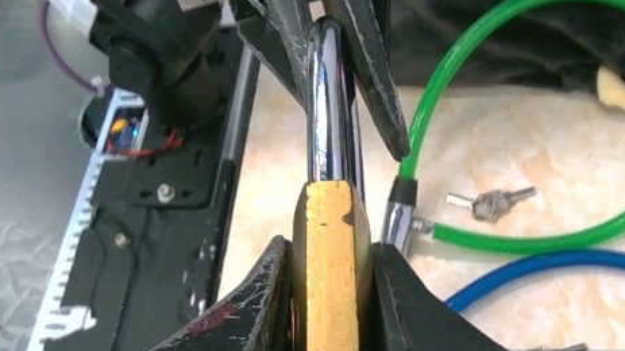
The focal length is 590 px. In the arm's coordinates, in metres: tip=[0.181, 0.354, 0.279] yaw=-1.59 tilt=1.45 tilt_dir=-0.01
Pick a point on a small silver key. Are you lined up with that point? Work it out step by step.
Small silver key: at (492, 204)
Going straight down, the gripper lands at: (343, 254)
Offset right in the picture ~ 0.087 m
Offset up in the picture ~ 0.159 m
Picture right, in the arm's axes = (cos(yaw), sin(yaw)) = (cos(-1.59), sin(-1.59)) = (-0.019, -1.000)
Picture up, in the arm's axes = (-sin(yaw), cos(yaw)) = (1.000, -0.019)
Move = offset right * picture right + offset up * picture up = 0.087 * (-0.019, -1.000) + 0.159 * (1.000, -0.019) = (0.157, -0.090) m
New position = tip + move = (0.181, 0.354) + (0.157, -0.090) = (0.338, 0.264) m
Length of the move = sqrt(0.157**2 + (-0.090)**2) = 0.181 m
Lined up (within 0.02 m)? 0.181 >= 0.02, so no
